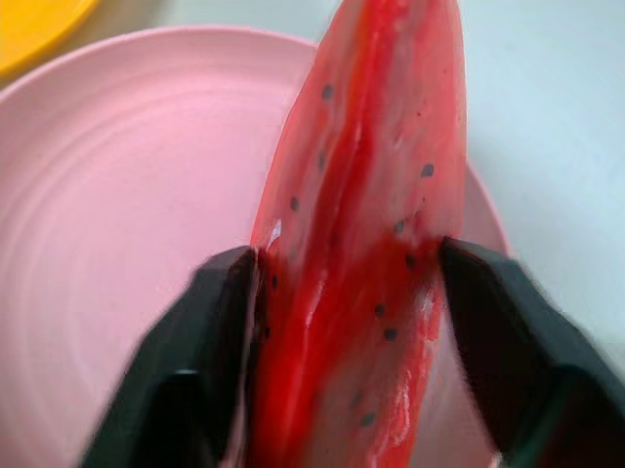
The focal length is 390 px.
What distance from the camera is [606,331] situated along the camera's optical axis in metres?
0.17

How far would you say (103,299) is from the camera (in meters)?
0.13

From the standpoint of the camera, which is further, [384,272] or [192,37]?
[192,37]

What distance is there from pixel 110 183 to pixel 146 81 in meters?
0.04

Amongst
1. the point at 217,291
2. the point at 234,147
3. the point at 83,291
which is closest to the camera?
the point at 217,291

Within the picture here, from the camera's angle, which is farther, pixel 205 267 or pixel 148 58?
pixel 148 58

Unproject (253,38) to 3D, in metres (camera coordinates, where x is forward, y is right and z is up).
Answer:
(0.156, -0.022, 0.079)

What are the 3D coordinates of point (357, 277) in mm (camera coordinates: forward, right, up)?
(79, 10, -9)

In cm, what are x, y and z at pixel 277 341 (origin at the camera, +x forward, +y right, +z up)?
(7.4, -0.6, -2.1)

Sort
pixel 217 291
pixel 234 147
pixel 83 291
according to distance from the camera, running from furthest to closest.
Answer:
pixel 234 147, pixel 83 291, pixel 217 291

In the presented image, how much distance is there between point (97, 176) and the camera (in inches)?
5.57

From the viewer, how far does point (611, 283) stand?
177 mm

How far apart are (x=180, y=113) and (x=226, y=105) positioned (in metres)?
0.02

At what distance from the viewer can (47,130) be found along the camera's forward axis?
0.14 metres

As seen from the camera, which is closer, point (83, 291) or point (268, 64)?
point (83, 291)

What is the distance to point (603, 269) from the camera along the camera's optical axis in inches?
7.04

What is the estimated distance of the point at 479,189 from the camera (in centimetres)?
14.4

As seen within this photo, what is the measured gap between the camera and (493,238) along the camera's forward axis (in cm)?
14.2

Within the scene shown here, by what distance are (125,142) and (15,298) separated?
0.07 metres

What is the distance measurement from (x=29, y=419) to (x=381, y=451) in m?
0.10

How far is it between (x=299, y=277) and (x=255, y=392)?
0.97 inches

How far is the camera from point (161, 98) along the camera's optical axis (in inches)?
6.04
